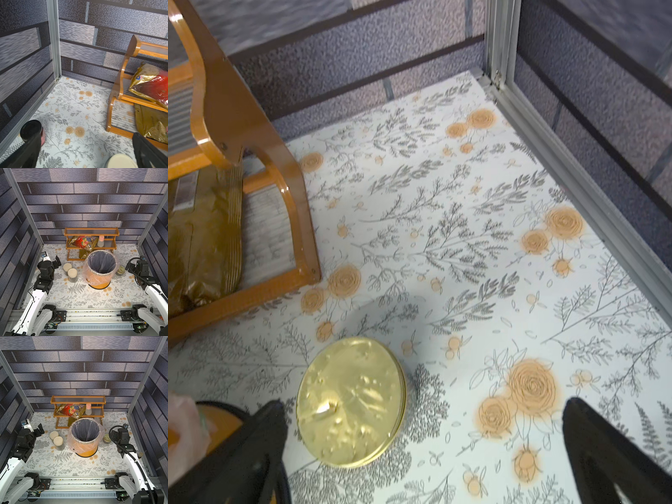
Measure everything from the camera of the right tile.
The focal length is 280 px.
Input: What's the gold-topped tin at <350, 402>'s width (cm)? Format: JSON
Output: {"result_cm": 8.4}
